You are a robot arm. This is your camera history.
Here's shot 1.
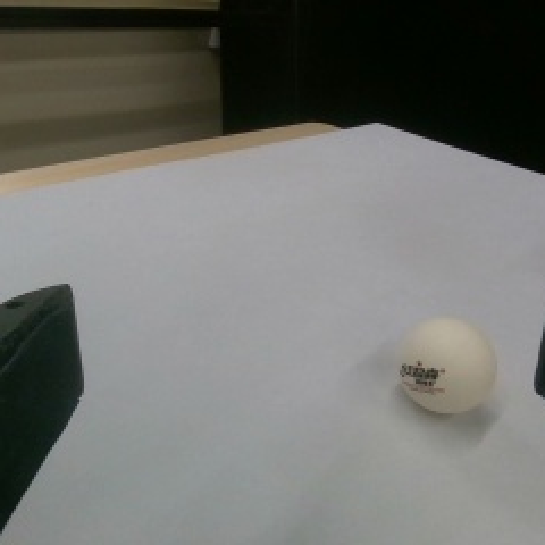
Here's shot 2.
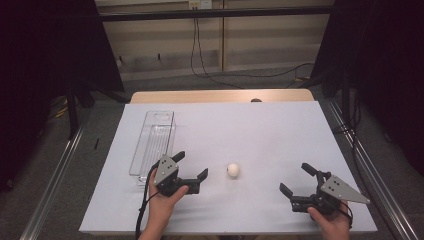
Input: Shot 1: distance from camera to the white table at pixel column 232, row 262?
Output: 12.1 inches.
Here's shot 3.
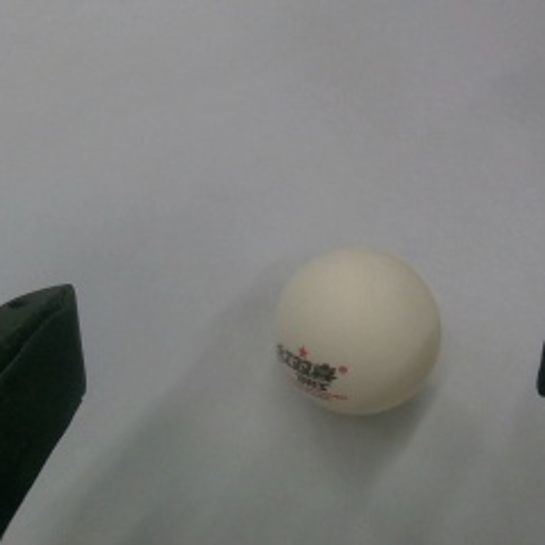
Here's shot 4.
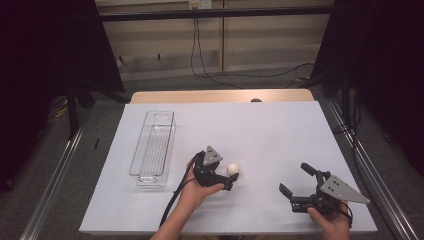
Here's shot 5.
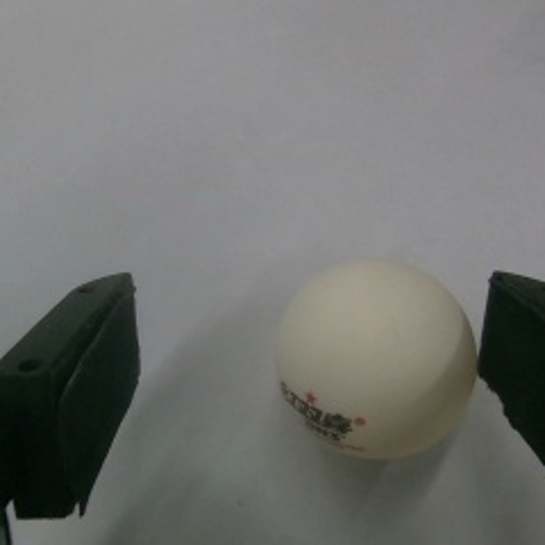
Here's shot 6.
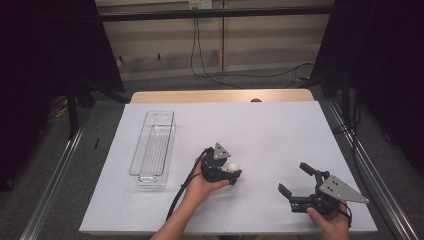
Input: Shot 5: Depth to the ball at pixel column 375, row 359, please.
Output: 3.3 inches.
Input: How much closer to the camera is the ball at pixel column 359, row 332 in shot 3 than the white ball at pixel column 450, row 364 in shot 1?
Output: 3.4 inches.
